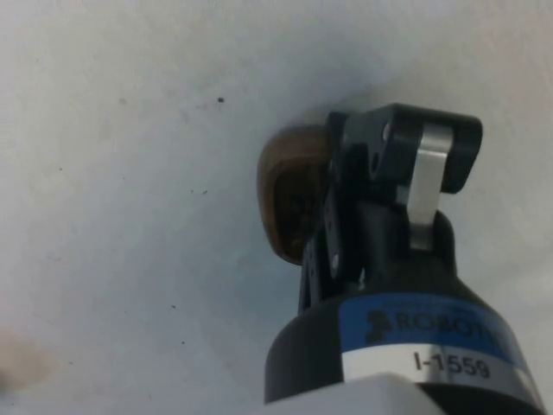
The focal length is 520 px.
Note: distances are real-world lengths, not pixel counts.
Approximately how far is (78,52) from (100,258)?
0.149 m

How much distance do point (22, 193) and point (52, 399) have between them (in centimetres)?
27.6

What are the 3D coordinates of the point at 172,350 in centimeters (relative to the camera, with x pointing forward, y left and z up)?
(42.7, 8.6, -10.8)

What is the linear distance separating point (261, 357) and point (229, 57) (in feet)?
0.892

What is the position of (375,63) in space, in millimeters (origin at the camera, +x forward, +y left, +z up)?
(237, -44, 69)

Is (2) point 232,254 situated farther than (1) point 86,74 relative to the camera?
Yes

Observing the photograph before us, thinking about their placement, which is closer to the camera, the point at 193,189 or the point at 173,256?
the point at 193,189

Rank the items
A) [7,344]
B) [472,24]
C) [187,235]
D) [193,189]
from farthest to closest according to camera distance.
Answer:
[7,344]
[187,235]
[193,189]
[472,24]

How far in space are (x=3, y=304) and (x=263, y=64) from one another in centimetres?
27.4

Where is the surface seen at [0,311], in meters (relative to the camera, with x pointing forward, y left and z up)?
(0.390, 0.204, -0.070)

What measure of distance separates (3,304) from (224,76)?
0.257m

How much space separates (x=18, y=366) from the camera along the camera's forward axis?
449mm

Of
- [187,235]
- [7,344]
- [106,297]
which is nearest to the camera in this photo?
[187,235]

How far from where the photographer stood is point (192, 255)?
0.339 metres

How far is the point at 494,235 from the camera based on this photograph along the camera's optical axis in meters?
0.320

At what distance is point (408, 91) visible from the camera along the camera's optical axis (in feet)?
0.812

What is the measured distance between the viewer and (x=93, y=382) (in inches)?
18.49

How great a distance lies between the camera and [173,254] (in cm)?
33.9

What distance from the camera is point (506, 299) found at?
1.209ft

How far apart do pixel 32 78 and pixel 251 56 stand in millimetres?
103

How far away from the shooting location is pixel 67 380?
0.468 m

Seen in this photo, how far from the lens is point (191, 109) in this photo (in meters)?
0.257

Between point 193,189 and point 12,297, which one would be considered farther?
point 12,297
